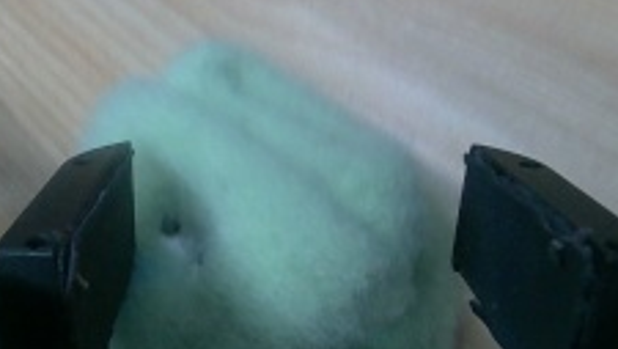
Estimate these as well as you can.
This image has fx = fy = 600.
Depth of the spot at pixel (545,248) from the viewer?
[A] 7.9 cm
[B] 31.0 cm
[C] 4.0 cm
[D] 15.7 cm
A
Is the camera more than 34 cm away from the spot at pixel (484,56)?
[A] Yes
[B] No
B
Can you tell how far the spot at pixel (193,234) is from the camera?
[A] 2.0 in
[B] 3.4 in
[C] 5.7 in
B
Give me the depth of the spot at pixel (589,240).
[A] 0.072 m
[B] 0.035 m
A
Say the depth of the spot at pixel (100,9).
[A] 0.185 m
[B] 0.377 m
A
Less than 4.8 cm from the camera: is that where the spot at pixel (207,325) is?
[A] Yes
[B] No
B
